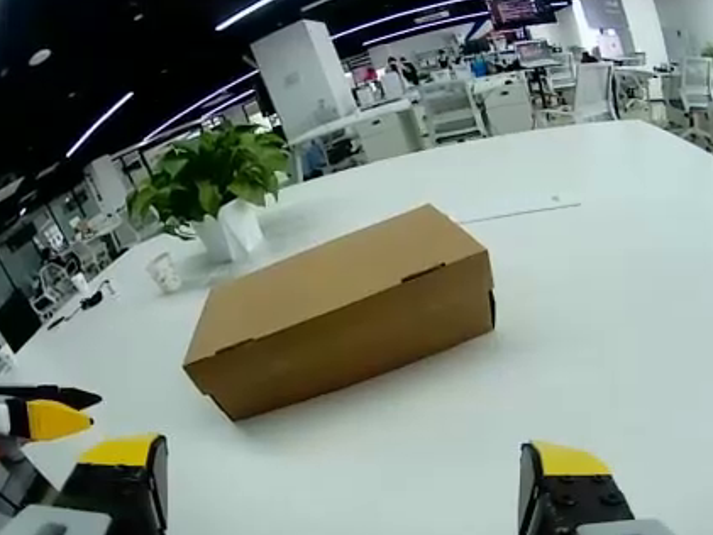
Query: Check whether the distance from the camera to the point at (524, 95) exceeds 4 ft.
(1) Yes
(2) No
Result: 1
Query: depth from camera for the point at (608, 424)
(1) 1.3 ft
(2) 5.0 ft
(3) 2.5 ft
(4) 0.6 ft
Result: 4
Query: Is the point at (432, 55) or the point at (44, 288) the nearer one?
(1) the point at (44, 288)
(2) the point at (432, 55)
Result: 1
